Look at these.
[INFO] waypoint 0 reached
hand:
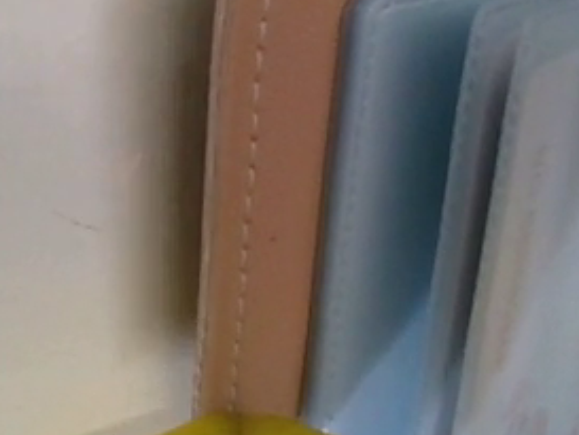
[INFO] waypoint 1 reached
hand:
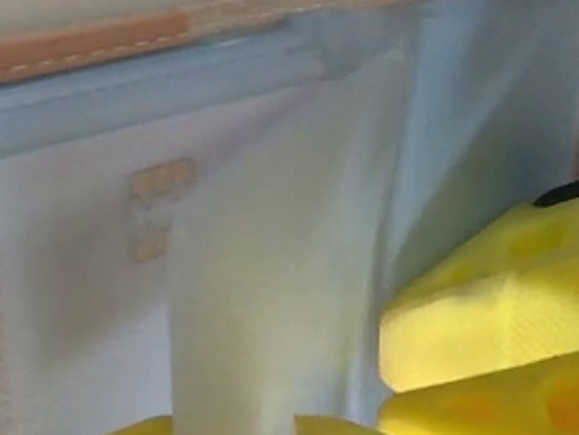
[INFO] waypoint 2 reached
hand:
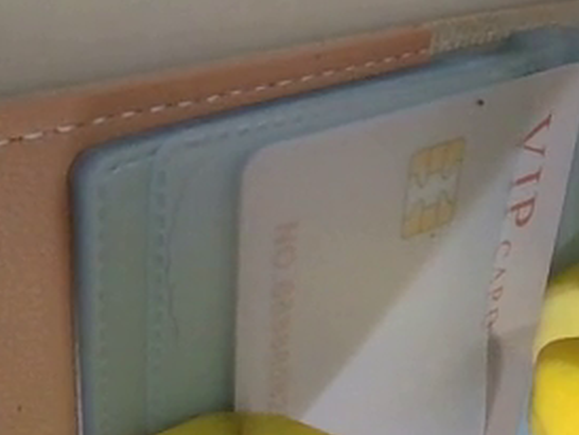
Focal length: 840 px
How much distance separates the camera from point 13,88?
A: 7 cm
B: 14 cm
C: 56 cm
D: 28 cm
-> A: 7 cm
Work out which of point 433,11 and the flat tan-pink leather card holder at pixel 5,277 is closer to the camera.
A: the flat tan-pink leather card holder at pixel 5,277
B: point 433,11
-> A: the flat tan-pink leather card holder at pixel 5,277
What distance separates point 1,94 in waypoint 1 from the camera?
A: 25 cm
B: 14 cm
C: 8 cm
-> C: 8 cm
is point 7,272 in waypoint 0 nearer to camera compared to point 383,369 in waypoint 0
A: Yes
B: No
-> A: Yes
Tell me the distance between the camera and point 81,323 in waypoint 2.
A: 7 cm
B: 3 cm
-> A: 7 cm
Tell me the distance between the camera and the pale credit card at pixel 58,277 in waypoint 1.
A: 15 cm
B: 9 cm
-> B: 9 cm
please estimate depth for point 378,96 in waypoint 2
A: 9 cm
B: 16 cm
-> A: 9 cm
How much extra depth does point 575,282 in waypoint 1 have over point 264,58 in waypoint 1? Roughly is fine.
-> 3 cm
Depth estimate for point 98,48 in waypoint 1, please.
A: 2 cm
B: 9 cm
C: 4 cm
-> B: 9 cm
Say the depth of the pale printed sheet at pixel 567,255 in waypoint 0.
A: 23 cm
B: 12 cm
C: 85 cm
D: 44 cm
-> B: 12 cm
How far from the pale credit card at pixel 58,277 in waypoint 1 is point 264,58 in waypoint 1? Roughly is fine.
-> 4 cm
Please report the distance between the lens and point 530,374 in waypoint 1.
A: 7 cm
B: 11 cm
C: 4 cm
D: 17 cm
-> B: 11 cm
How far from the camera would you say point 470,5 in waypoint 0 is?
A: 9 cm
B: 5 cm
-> A: 9 cm
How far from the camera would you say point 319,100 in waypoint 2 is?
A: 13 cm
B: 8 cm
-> B: 8 cm
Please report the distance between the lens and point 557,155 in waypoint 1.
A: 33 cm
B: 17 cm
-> B: 17 cm
